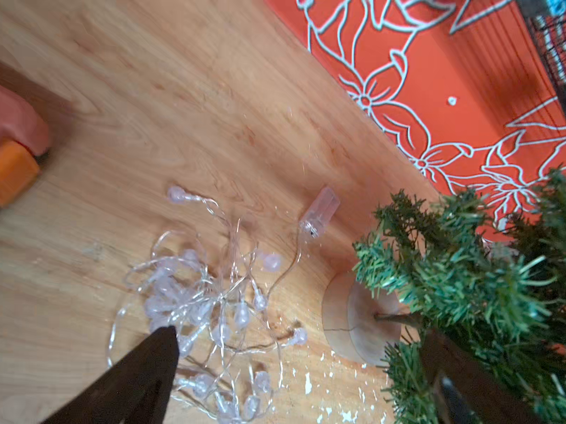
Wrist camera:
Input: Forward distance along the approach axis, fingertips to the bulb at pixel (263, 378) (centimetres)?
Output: Approx. 8.5 centimetres.
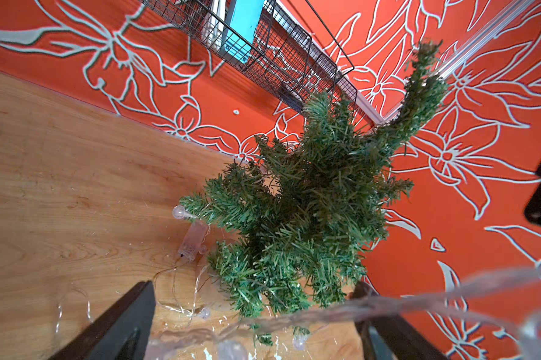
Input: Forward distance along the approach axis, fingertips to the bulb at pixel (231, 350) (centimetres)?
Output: Approx. 11.5 centimetres.
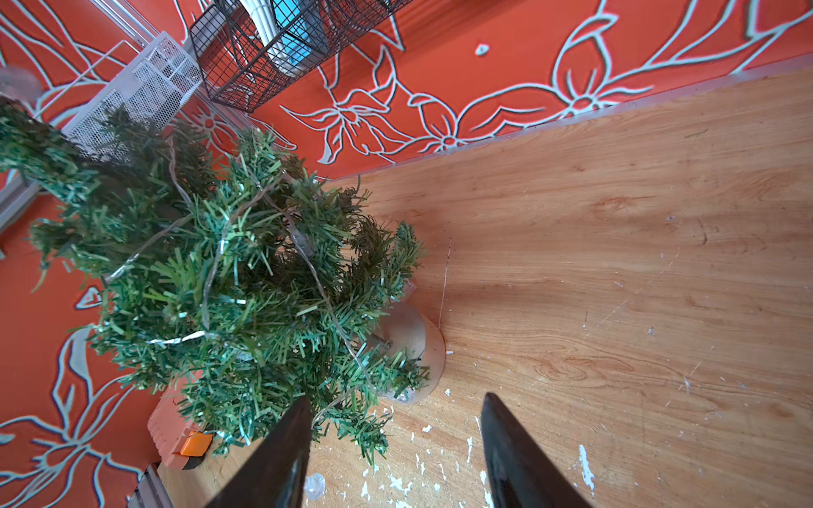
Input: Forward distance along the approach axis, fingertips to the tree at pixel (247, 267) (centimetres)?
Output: Approx. 8.6 centimetres.
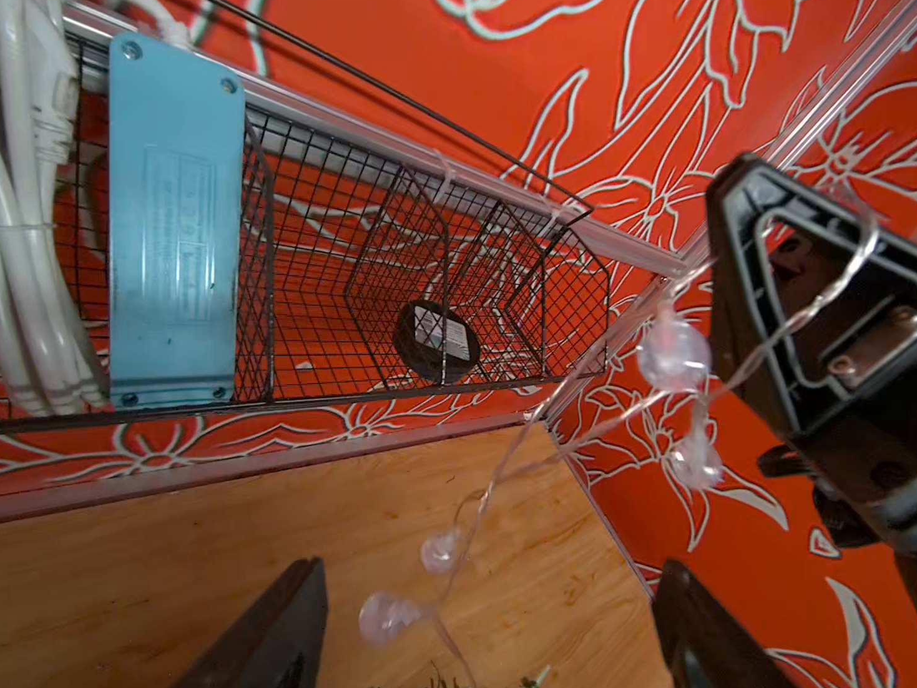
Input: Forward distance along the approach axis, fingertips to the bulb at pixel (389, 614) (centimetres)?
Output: Approx. 22.2 centimetres.
